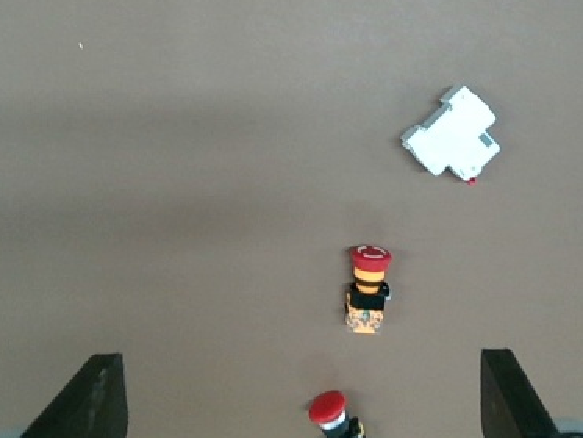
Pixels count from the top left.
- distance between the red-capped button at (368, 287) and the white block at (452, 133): 162 mm
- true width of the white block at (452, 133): 79 mm
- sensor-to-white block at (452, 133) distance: 545 mm
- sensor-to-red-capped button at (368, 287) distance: 564 mm
